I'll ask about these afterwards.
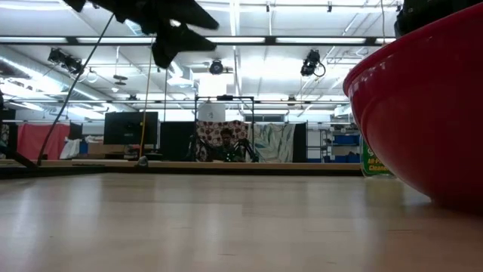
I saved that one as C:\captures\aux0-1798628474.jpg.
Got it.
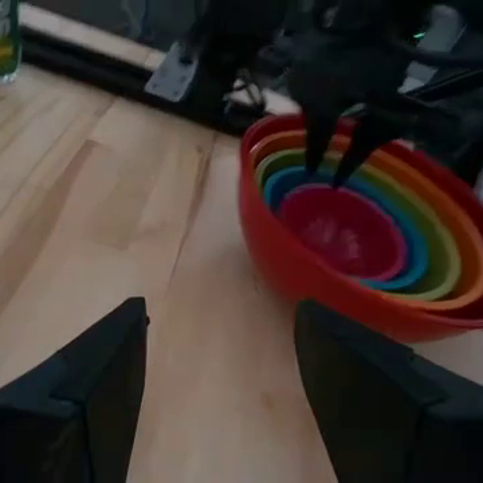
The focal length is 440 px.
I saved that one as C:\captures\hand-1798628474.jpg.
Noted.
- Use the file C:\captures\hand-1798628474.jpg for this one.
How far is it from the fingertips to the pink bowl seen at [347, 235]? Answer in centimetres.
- 35.2 centimetres
